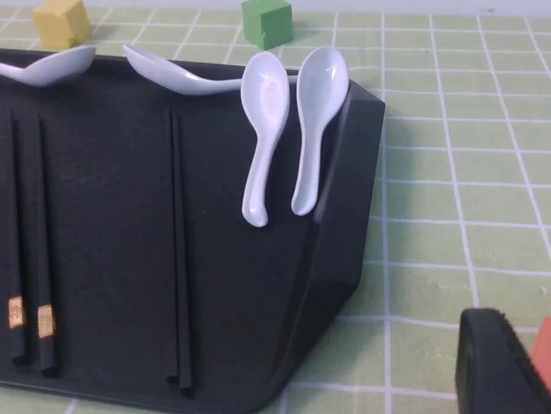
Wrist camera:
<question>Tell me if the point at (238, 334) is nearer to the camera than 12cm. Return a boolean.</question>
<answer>False</answer>
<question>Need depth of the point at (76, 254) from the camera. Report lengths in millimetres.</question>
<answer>Roughly 327mm from the viewpoint.</answer>
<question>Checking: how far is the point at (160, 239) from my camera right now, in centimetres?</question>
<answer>It's roughly 33.2cm from the lens.</answer>
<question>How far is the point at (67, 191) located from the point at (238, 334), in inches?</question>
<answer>Roughly 6.5in in a straight line.</answer>
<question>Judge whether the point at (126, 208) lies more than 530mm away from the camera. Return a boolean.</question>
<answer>False</answer>
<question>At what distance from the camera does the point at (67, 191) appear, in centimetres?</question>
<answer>Close to 36.9cm.</answer>
